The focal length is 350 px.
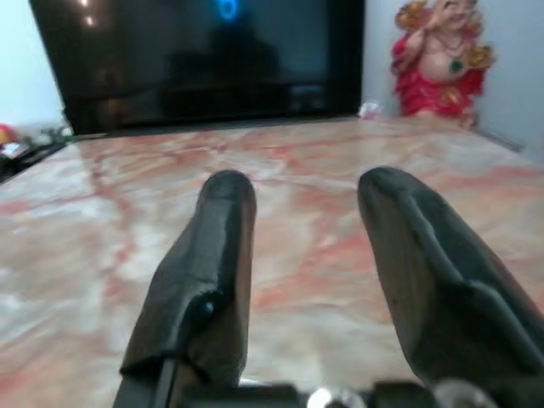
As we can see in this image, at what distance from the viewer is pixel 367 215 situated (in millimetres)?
99

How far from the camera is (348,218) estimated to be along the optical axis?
0.381m

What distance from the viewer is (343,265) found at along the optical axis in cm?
30.4

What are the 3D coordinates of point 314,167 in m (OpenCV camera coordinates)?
(0.072, -0.054, 0.543)

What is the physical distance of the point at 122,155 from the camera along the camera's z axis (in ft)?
2.401

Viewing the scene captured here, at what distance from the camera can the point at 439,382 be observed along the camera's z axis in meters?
0.071

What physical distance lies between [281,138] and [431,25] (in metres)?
0.828

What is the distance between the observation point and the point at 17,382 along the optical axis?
0.730 ft

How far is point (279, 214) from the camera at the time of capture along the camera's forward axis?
402 millimetres

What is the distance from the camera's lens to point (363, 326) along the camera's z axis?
9.40 inches

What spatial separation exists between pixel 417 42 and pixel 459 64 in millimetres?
180

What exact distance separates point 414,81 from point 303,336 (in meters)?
1.218

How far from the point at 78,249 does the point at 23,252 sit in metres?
0.066

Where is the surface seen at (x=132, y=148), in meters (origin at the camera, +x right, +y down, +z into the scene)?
(-0.319, -0.122, 0.785)

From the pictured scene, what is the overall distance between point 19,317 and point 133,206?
0.208 metres

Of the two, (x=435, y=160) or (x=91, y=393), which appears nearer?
(x=91, y=393)

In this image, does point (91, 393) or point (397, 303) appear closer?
point (397, 303)

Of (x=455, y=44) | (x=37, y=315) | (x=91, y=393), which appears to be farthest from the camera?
(x=455, y=44)

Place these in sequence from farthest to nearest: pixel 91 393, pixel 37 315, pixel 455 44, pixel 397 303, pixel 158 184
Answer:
pixel 455 44 → pixel 158 184 → pixel 37 315 → pixel 91 393 → pixel 397 303

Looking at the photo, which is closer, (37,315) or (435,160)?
(37,315)

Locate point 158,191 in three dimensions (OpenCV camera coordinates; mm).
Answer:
(-166, -14, 508)

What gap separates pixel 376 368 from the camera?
207 millimetres

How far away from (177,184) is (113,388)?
0.353m
